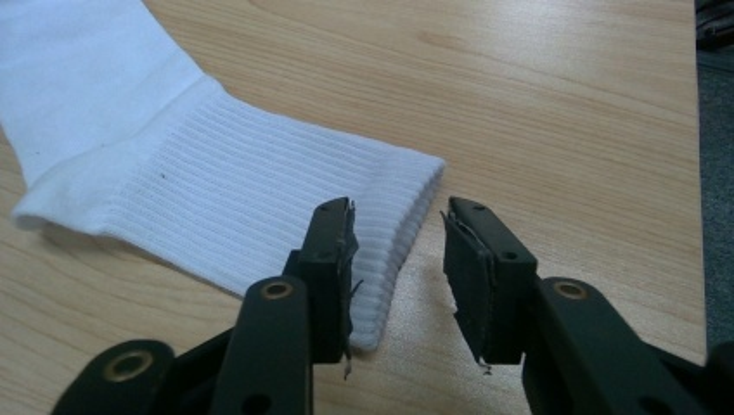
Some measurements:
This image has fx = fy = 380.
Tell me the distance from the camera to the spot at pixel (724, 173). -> 58.5cm
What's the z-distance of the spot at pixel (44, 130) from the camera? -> 16.1cm
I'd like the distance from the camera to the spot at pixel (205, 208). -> 14.2cm
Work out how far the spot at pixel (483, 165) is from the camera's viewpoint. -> 14.5cm
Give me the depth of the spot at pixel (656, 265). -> 12.6cm
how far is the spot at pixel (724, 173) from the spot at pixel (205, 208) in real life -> 76.5cm
